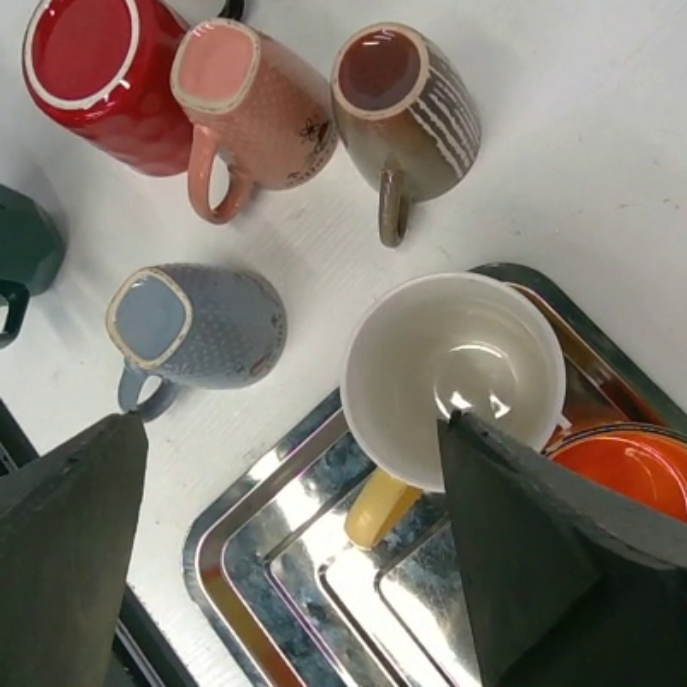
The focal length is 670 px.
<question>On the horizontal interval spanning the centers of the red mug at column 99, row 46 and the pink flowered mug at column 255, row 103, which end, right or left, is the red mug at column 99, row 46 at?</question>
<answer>left</answer>
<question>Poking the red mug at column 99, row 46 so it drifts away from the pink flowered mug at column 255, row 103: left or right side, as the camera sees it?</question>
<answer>right</answer>
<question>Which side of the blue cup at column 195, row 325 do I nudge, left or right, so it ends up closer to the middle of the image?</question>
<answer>left</answer>
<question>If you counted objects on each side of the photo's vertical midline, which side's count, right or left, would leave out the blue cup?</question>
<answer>right</answer>
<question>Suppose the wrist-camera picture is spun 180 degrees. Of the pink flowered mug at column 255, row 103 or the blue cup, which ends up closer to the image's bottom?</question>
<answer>the pink flowered mug</answer>
